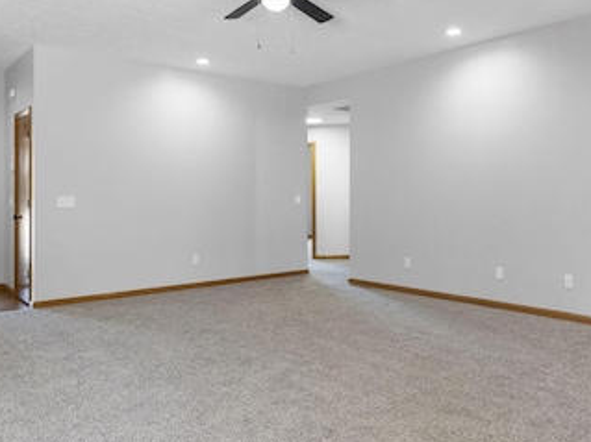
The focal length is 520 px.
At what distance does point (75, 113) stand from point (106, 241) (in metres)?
1.41

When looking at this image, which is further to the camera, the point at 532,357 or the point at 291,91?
the point at 291,91

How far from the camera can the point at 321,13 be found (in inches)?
142

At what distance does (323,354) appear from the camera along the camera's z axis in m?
3.81

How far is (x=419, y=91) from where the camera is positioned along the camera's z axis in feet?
18.8

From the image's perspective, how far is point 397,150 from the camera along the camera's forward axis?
6019 millimetres

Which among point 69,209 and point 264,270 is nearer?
point 69,209

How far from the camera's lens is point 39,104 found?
217 inches

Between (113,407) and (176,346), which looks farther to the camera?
(176,346)

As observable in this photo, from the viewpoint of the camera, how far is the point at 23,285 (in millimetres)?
6050

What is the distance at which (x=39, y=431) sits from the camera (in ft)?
8.99

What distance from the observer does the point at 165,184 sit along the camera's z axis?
6.33 metres

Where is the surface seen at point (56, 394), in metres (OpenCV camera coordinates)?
(-1.36, 1.00, 3.23)

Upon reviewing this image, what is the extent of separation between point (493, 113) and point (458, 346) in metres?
2.45

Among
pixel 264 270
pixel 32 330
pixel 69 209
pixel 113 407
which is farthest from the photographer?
pixel 264 270

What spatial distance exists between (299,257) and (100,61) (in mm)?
3558

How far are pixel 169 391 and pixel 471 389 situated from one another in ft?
5.84

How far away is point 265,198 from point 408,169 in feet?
7.01

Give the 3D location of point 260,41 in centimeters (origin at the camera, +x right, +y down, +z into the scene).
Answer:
(-33, -179, 515)

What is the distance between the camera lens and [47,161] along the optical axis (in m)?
5.55

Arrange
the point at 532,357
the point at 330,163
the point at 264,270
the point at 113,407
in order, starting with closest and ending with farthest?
the point at 113,407 → the point at 532,357 → the point at 264,270 → the point at 330,163

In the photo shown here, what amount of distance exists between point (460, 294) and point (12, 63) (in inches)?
226

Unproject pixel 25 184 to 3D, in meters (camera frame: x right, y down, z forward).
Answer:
(-2.89, -0.42, 5.94)
